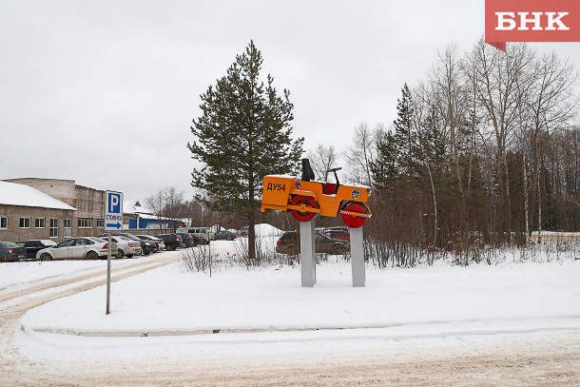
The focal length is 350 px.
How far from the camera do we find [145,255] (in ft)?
87.9

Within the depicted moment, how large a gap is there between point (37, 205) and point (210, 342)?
135 ft

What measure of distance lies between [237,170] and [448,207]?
12592 millimetres

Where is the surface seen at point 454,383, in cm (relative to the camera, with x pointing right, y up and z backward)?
(184, -214, -397)

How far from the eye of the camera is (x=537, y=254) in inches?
579

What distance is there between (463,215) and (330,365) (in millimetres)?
10851

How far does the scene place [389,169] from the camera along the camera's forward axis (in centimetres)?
3014

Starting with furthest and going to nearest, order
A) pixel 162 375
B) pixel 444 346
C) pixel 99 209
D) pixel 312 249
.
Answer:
pixel 99 209 → pixel 312 249 → pixel 444 346 → pixel 162 375

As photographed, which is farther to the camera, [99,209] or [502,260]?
[99,209]

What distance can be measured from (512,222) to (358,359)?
1360 centimetres

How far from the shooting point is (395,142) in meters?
30.8

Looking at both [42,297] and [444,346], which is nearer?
[444,346]

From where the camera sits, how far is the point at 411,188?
628 inches

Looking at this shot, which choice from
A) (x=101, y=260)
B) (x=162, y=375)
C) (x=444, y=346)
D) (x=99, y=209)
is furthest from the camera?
(x=99, y=209)

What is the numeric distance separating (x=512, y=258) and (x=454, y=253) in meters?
2.45

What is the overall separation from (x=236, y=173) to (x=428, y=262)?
9.13 metres

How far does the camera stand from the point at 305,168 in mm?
8617

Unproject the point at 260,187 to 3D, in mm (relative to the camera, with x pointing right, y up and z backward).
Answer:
(-1429, 272, -16875)

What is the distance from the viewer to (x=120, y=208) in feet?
24.6

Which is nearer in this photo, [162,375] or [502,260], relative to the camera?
[162,375]

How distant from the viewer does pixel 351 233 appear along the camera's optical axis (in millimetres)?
8758

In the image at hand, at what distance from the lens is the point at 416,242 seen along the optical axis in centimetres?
1365

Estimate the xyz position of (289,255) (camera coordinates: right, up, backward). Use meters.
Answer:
(-0.02, -2.55, -14.59)
